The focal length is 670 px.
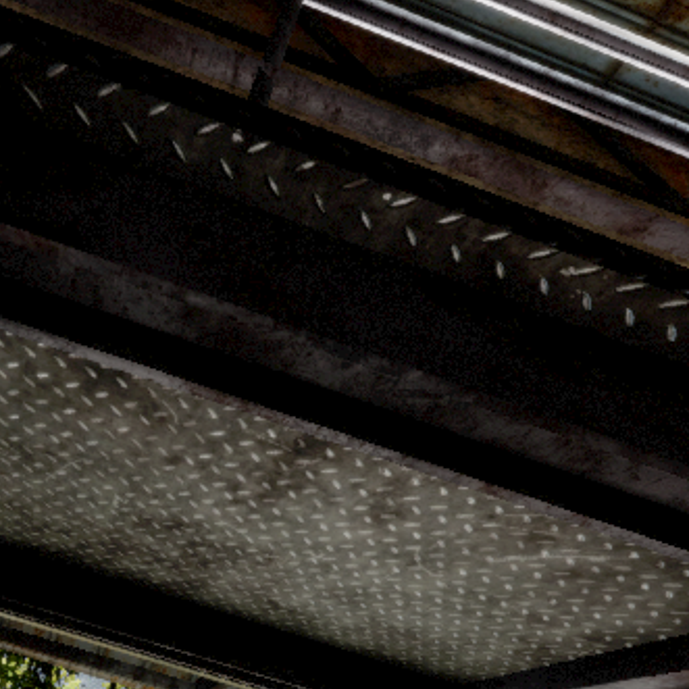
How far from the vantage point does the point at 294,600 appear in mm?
2261

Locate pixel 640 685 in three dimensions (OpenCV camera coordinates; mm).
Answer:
(810, 966, 2054)

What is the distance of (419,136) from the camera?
99cm

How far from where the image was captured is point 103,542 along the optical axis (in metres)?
2.12

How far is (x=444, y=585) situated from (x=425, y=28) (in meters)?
1.43

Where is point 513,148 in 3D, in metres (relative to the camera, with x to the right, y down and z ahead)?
(1.33, -1.62, 5.78)

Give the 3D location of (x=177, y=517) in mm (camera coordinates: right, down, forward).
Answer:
(-481, 489, 1835)

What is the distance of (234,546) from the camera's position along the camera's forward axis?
6.38ft

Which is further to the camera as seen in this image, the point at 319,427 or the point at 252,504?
the point at 252,504

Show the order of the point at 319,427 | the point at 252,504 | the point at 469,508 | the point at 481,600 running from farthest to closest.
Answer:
the point at 481,600 → the point at 252,504 → the point at 469,508 → the point at 319,427

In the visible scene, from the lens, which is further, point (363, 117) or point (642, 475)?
point (642, 475)

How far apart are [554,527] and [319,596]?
3.08 ft

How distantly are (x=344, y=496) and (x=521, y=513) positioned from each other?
38cm

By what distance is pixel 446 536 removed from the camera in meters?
1.65

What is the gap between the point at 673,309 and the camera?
97 centimetres

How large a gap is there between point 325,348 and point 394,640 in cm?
191

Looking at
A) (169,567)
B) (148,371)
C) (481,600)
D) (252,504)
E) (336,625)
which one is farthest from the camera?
(336,625)

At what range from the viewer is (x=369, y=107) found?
961mm

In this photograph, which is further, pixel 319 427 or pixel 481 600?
pixel 481 600

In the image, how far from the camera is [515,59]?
3.91 ft

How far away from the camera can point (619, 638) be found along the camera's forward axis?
2.02 metres

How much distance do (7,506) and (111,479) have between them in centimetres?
57

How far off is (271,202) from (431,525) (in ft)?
3.29
